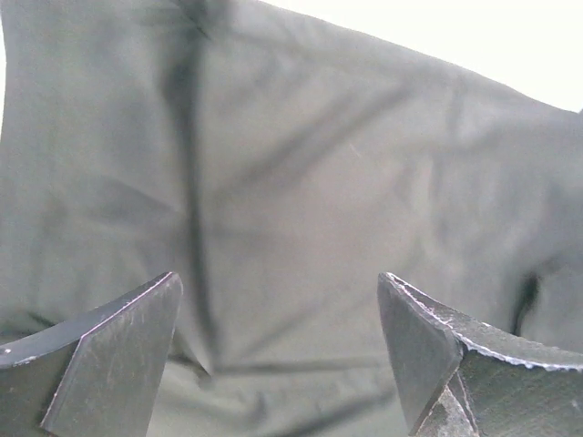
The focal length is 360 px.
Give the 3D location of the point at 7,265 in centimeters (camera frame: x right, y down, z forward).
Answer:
(-15.3, 2.3, 18.6)

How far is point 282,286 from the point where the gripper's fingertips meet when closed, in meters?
0.086

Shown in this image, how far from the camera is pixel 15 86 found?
17.0 centimetres

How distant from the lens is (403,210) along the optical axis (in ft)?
0.800

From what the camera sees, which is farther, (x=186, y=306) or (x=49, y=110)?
(x=186, y=306)

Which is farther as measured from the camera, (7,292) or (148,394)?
(7,292)

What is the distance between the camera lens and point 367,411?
276 mm

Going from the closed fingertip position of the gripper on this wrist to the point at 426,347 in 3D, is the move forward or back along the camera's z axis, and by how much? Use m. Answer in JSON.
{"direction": "back", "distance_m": 0.053}

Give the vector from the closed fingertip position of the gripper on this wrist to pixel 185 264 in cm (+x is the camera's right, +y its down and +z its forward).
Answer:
(-5.9, 0.1, 6.3)

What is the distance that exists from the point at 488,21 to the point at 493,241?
15.5 cm

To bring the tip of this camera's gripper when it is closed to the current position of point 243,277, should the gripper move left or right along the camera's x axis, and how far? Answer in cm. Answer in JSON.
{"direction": "left", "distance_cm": 2.6}

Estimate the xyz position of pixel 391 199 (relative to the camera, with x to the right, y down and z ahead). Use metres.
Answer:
(0.063, -0.015, 0.239)

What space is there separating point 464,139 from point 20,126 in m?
0.262

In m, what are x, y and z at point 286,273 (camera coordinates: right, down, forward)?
(-0.007, 0.034, 0.231)

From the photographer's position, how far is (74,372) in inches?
2.99

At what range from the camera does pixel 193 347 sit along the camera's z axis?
225mm

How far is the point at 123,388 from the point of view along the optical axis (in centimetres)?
9.8

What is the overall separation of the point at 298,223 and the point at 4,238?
0.522 feet

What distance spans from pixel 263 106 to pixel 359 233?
10.2cm

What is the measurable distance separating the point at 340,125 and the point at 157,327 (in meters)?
0.155

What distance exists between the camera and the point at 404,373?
0.378 ft

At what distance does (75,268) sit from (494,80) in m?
0.289

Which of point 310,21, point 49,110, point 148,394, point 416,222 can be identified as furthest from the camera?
point 416,222

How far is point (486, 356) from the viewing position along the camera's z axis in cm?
6.7

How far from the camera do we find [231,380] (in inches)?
9.34

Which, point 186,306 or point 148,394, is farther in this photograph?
point 186,306

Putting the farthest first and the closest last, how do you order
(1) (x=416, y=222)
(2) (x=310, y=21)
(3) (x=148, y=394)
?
(1) (x=416, y=222) → (2) (x=310, y=21) → (3) (x=148, y=394)
